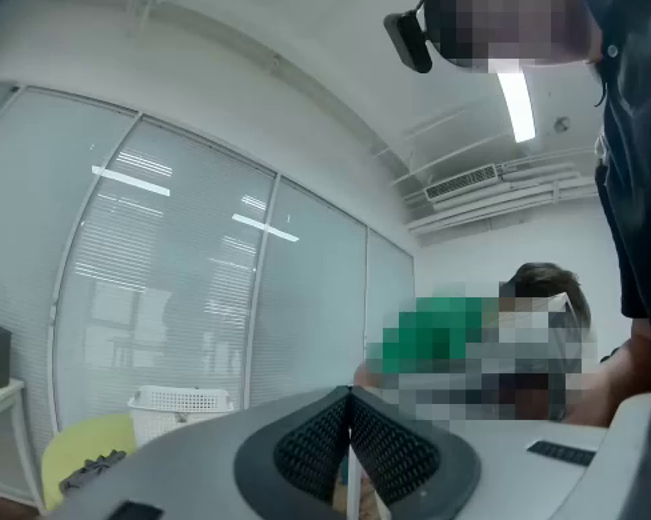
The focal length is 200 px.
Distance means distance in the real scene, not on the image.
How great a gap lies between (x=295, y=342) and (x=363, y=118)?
7.206 ft

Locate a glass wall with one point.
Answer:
(187,294)

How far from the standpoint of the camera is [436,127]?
1.863m

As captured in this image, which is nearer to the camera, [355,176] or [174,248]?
[174,248]

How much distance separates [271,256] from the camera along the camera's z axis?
133.7 cm

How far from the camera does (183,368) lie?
86.9 cm

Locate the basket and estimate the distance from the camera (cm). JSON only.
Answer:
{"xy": [184, 404], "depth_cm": 61.2}

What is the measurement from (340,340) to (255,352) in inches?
27.76

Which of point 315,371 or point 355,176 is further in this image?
point 355,176

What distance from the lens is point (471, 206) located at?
202.0 centimetres

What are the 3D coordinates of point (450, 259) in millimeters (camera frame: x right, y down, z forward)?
(1671, -45, 2418)

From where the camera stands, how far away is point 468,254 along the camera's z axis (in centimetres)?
227.4

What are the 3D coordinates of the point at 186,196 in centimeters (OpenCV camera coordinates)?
(-82.3, -38.9, 108.2)

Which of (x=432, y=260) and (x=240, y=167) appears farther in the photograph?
(x=432, y=260)

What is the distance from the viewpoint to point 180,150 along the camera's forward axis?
109.5 cm

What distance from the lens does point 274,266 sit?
4.384 ft

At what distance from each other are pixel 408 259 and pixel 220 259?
2.222 m

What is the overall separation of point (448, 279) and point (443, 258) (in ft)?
1.050

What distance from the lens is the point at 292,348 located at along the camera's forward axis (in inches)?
50.12
